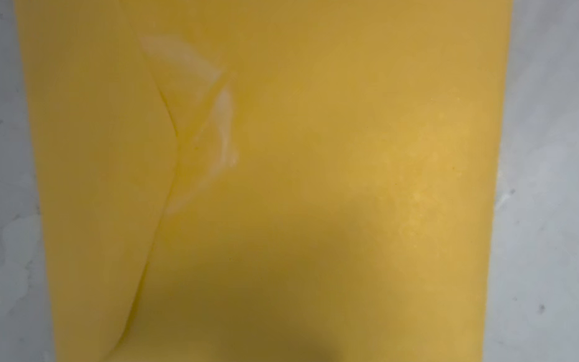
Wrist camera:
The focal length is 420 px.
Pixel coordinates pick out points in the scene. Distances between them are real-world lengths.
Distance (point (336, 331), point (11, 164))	9.1 cm
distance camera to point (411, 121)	10.1 cm
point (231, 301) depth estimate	10.5 cm
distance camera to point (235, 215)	10.2 cm
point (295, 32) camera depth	9.6 cm
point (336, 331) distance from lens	10.9 cm
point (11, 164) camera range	9.6 cm
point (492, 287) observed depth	11.1 cm
